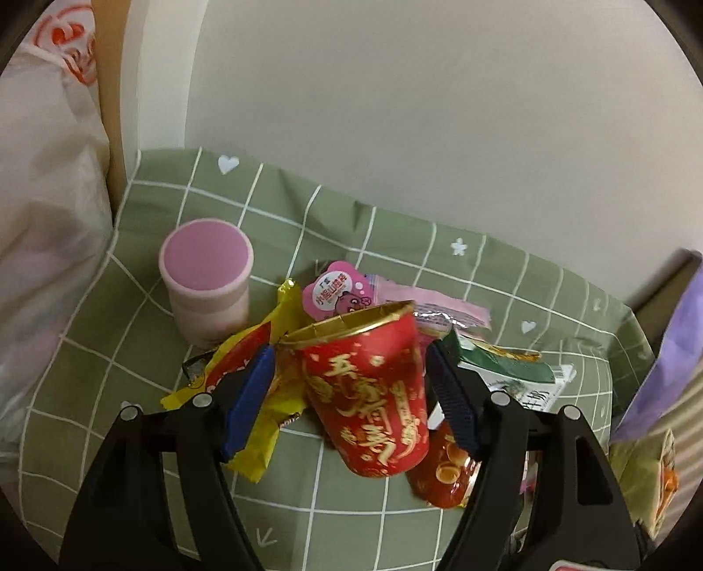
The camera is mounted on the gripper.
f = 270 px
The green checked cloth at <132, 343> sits 12cm from the camera.
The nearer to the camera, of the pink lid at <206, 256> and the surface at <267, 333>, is the pink lid at <206, 256>.
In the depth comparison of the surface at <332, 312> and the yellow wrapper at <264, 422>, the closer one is the yellow wrapper at <264, 422>.
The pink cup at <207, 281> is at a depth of 11cm.
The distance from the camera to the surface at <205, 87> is 13cm.
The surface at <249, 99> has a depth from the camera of 14cm.
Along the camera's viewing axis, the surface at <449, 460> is 14cm out.
